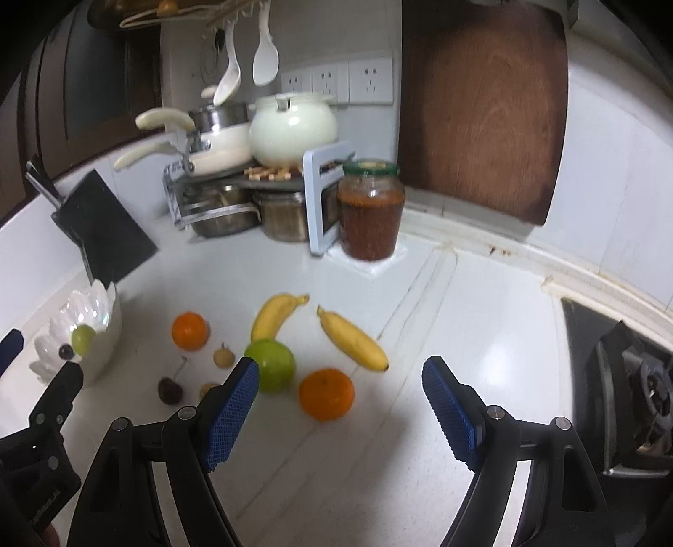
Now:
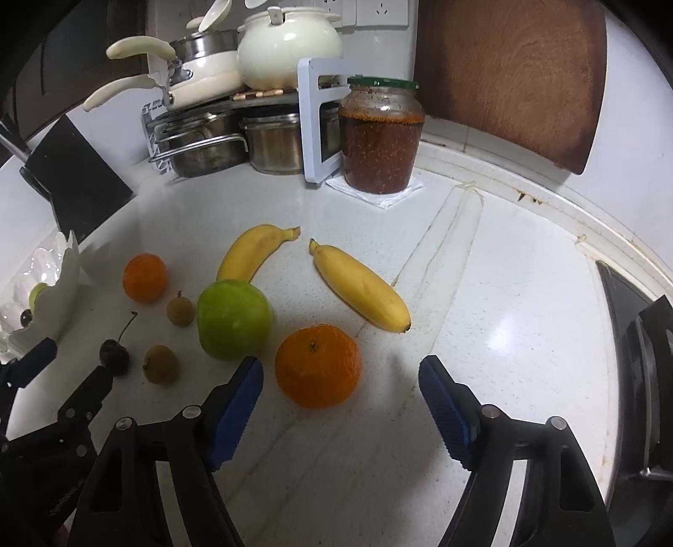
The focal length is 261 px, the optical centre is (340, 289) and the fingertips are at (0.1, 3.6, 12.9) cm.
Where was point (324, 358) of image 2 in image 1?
[330, 388]
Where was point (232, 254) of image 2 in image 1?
[261, 318]
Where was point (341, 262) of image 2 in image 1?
[340, 324]
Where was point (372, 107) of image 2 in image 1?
[363, 193]
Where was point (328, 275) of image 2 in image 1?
[331, 334]
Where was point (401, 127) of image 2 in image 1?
[385, 209]
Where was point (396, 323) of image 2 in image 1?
[377, 366]
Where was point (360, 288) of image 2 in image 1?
[353, 343]
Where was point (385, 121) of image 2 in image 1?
[373, 206]
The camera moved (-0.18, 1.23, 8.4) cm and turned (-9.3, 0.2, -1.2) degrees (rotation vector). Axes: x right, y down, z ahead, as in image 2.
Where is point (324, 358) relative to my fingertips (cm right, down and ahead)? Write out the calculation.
Match in image 1: (330, 388)
Lens distortion: too large to triangulate
Estimated depth ≈ 12.5 cm
Right of the camera = (x - centre x) × depth / focal length = (324 - 340) × 12.5 / 261 = -0.8 cm
Down from the camera = (y - centre y) × depth / focal length = (358 - 289) × 12.5 / 261 = 3.3 cm
Offset = (right, down, depth) - fingertips = (-0.8, 3.3, 12.5) - (0.1, 3.6, 12.9) = (-0.9, -0.3, -0.4) cm
Is that point where the fingertips would close? yes
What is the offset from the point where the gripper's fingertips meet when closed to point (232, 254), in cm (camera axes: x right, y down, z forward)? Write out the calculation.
Match in image 1: (261, 318)
Lens distortion: too large to triangulate
Estimated depth ≈ 19.6 cm
Right of the camera ≈ -8.7 cm
Down from the camera ≈ -2.8 cm
Offset = (right, down, depth) - fingertips = (-8.7, -2.8, 19.6) - (0.1, 3.6, 12.9) = (-8.8, -6.4, 6.7) cm
Is that point where the fingertips would close? no
